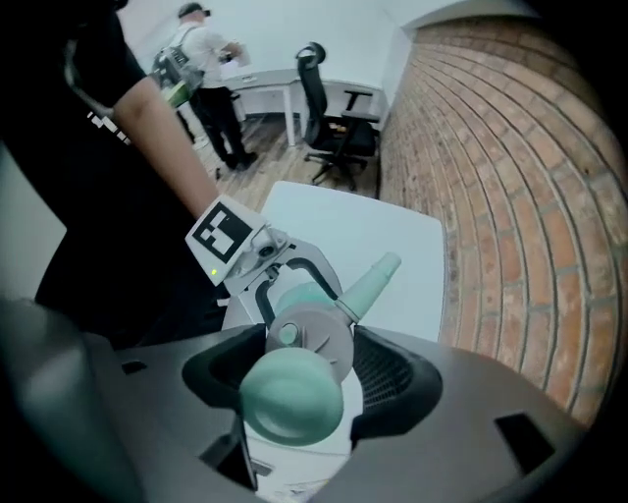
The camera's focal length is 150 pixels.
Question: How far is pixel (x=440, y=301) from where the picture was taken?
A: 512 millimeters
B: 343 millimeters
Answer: B: 343 millimeters

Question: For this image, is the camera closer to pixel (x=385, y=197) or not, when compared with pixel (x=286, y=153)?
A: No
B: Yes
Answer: B: Yes

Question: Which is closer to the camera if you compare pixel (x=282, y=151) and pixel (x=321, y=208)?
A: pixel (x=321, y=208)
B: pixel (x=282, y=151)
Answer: A: pixel (x=321, y=208)

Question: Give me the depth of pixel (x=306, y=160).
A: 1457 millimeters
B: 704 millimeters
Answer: A: 1457 millimeters

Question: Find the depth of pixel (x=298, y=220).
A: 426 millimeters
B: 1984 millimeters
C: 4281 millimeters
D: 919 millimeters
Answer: A: 426 millimeters

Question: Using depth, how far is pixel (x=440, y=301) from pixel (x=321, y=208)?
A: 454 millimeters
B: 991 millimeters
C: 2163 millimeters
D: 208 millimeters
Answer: A: 454 millimeters

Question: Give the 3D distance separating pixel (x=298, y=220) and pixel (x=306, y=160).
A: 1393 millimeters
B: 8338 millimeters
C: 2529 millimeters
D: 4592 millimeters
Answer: A: 1393 millimeters

